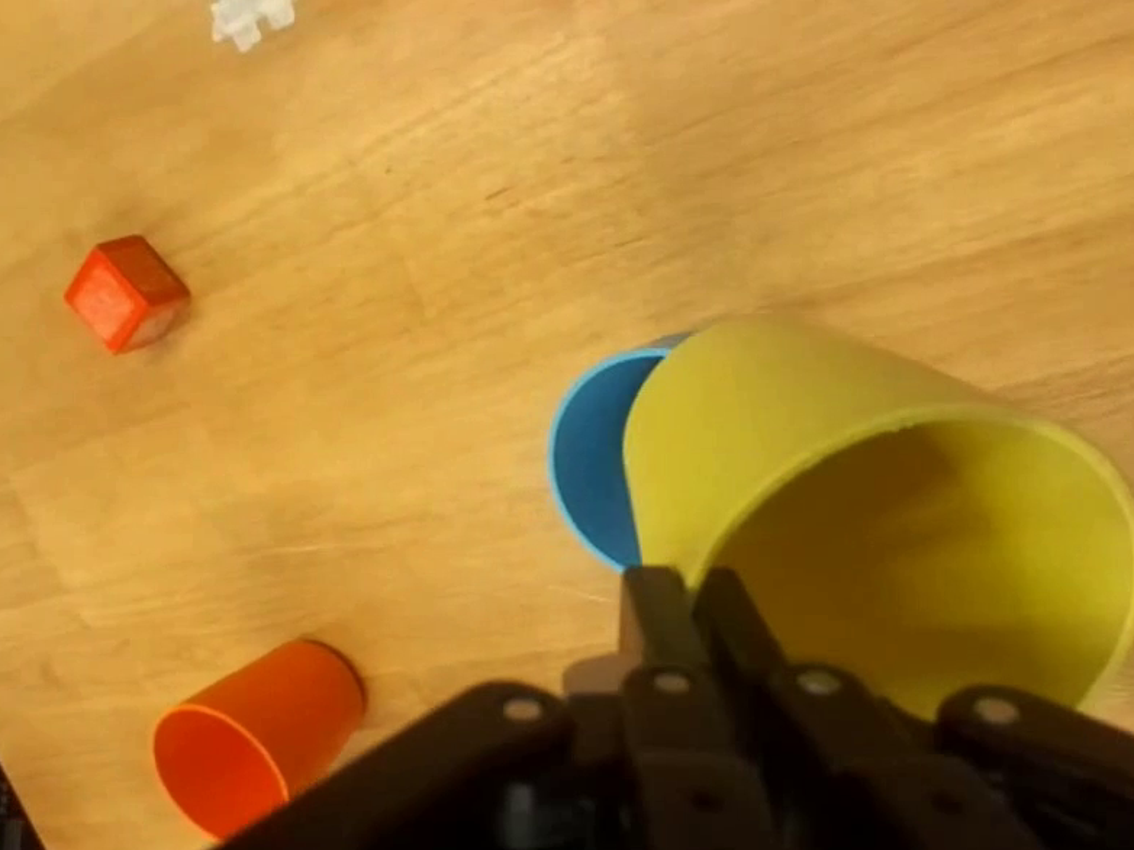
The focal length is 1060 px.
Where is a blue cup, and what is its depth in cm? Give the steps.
Pixel: (589, 467)
Opposite edges: (585, 545), (622, 354)
Apparent span = sqrt((622 - 585)**2 + (545 - 354)**2) = 195 px
True span ~ 6.4 cm
Depth = focal length * true span / apparent span = 1060 * 6.4 / 195 = 34.8 cm
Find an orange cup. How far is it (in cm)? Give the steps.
Pixel: (305, 699)
Opposite edges: (167, 793), (358, 678)
Apparent span = sqrt((358 - 167)**2 + (793 - 678)**2) = 223 px
True span ~ 10.4 cm
Depth = focal length * true span / apparent span = 1060 * 10.4 / 223 = 49.4 cm
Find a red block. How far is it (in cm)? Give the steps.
Pixel: (128, 295)
Opposite edges: (89, 253), (163, 336)
Apparent span = sqrt((163 - 89)**2 + (336 - 253)**2) = 111 px
True span ~ 4.7 cm
Depth = focal length * true span / apparent span = 1060 * 4.7 / 111 = 44.9 cm
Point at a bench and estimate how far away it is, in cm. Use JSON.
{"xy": [451, 179], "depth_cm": 40.9}
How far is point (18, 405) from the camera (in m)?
0.565
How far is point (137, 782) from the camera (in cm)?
64.9
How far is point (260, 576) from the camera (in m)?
0.536
